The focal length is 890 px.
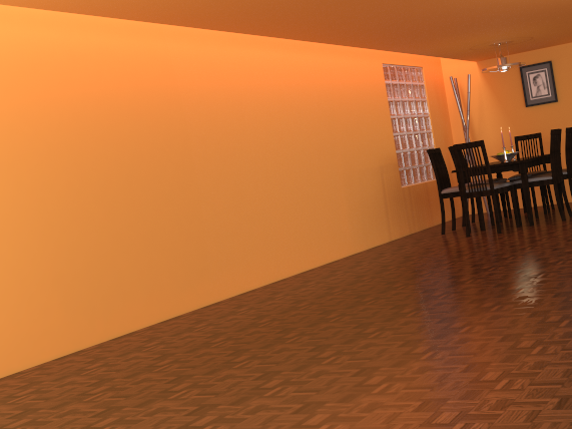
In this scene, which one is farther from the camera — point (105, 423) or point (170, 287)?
point (170, 287)

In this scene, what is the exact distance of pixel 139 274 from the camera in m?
5.34

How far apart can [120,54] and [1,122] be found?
105cm

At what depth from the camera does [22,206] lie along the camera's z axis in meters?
4.64

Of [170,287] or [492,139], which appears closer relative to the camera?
[170,287]

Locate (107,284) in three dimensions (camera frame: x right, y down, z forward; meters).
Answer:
(-0.99, 0.38, 5.11)

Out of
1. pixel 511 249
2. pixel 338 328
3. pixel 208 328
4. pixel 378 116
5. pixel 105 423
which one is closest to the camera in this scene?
pixel 105 423

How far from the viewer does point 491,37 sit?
7.88m

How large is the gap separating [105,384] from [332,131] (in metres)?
4.18

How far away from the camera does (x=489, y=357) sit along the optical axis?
3.12m

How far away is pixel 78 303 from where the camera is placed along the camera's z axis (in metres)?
4.91

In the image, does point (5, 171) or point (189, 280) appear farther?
point (189, 280)

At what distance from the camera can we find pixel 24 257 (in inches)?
182

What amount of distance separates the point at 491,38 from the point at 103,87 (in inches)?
161

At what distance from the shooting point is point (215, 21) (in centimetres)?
523

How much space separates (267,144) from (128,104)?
1.53 metres

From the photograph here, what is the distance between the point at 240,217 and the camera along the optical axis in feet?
20.6

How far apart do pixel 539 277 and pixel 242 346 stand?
65.8 inches

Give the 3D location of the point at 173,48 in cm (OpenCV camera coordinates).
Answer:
(-74, -109, 584)

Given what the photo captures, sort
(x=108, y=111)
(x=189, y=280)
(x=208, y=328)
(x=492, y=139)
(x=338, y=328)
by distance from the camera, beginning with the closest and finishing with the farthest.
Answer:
(x=338, y=328)
(x=208, y=328)
(x=108, y=111)
(x=189, y=280)
(x=492, y=139)

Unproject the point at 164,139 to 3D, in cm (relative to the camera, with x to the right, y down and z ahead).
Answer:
(-76, -47, 567)

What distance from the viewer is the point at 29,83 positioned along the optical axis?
4.76 m

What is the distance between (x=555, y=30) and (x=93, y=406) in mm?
6118
